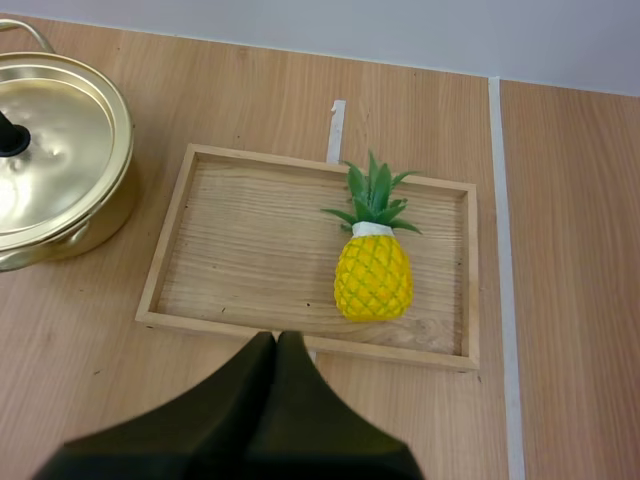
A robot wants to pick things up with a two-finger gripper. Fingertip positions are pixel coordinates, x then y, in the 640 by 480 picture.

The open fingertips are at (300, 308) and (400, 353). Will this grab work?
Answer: No

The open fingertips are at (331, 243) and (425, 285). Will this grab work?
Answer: Yes

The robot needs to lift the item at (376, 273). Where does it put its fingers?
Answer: [[327, 238], [426, 264]]

